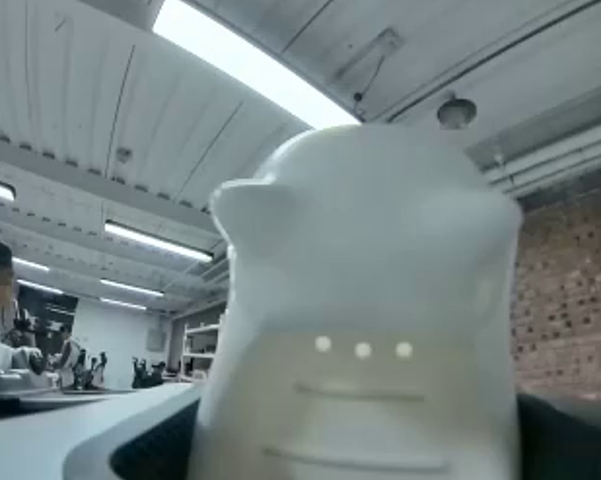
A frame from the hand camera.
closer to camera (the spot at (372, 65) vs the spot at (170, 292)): spot at (372, 65)
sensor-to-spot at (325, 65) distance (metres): 1.47
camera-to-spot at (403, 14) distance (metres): 1.14
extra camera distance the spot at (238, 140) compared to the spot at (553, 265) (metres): 0.65
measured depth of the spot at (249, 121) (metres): 1.92
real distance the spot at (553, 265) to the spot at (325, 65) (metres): 1.87
